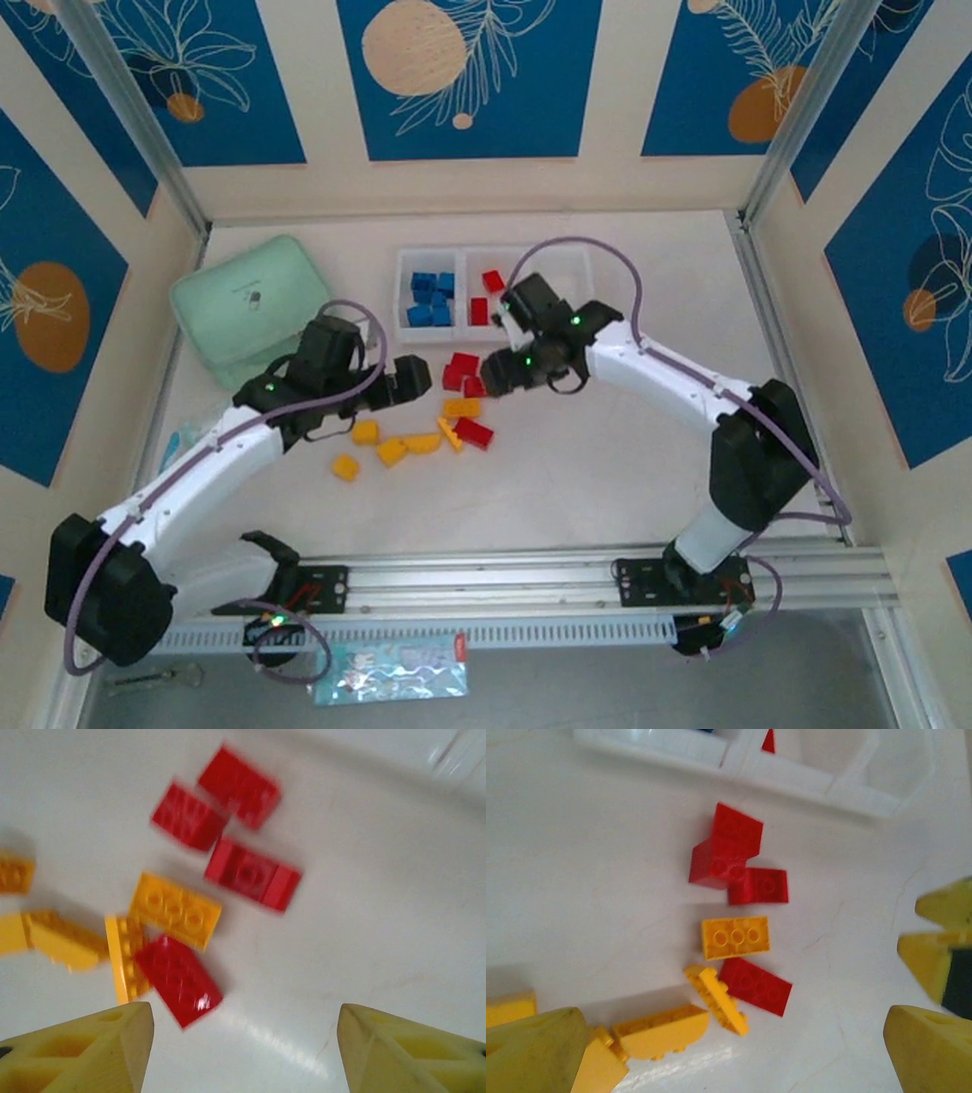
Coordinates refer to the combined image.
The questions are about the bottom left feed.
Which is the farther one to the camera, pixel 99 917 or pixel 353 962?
pixel 99 917

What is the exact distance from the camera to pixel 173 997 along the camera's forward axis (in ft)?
0.69

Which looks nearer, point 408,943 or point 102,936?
point 408,943

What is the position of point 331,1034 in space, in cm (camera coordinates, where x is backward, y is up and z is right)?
(-20.6, -8.6, 6.2)

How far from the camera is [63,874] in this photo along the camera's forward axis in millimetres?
251

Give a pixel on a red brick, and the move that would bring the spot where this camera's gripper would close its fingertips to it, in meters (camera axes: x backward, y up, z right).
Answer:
(178, 982), offset (-0.114, -0.016, -0.045)

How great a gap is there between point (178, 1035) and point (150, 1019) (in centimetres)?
15.6

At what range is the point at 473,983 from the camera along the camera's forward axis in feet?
0.60

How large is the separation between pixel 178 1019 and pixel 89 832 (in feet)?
0.54

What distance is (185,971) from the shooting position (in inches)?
8.08

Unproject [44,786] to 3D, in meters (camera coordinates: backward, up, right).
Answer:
(-0.250, 0.106, -0.167)

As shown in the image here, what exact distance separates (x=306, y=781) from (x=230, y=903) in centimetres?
9.9

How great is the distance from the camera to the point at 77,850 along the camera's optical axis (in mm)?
246

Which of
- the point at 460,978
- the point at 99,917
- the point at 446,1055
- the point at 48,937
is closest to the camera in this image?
the point at 446,1055

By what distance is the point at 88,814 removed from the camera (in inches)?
9.50

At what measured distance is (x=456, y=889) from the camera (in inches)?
7.18

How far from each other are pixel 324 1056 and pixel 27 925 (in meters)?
0.24

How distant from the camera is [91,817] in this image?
240mm
